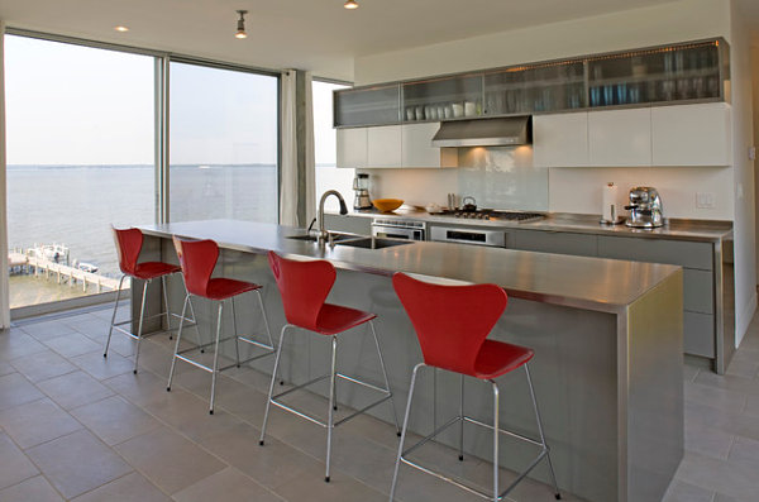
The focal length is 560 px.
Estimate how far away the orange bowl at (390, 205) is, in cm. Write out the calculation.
Opposite edges: (372, 203), (404, 203)
Physical size ≈ 35.1 cm
Apparent size = 404 - 372 = 32 px
Depth = focal length * physical size / apparent size = 560 * 35.1 / 32 = 614.2 cm
